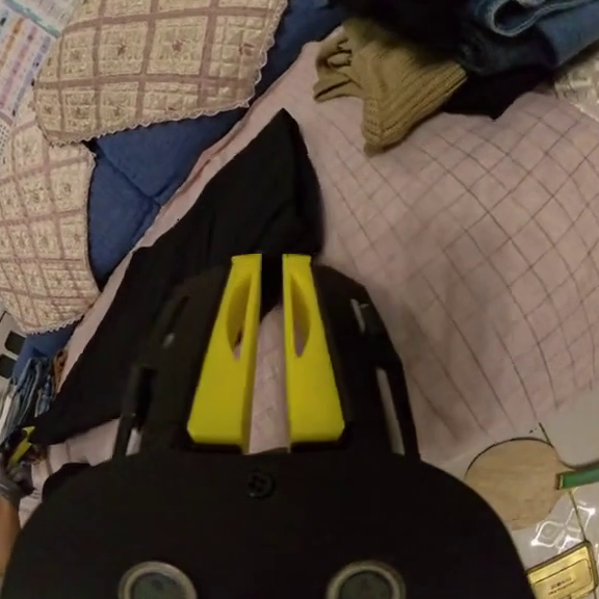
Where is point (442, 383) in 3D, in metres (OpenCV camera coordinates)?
(0.087, 0.053, 0.167)

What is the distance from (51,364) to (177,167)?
93.8cm

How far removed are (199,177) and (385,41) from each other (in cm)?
47.1

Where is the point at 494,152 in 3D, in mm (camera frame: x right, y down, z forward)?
(132, -92, 154)

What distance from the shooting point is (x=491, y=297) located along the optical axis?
0.499 feet

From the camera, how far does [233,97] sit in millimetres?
540

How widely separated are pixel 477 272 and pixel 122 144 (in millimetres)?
821

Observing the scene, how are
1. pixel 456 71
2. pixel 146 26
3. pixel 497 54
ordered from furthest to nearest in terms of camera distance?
pixel 146 26, pixel 456 71, pixel 497 54

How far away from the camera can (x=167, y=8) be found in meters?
0.399

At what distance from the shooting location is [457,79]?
0.542 ft

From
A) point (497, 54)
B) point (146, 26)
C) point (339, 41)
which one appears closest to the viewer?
point (497, 54)

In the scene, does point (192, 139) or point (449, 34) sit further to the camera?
point (192, 139)

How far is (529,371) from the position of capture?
135mm

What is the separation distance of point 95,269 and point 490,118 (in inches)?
41.69

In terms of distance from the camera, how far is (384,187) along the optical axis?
215mm

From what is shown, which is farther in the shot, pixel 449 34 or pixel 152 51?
pixel 152 51

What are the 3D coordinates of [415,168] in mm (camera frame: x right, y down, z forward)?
(89, -95, 197)

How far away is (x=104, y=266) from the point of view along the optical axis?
0.835 m

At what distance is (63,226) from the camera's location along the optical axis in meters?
0.724

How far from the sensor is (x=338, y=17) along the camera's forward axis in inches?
17.46

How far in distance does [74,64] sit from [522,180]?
0.969 meters

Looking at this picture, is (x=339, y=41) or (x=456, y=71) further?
(x=339, y=41)

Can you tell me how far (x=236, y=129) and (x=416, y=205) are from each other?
1.650 feet
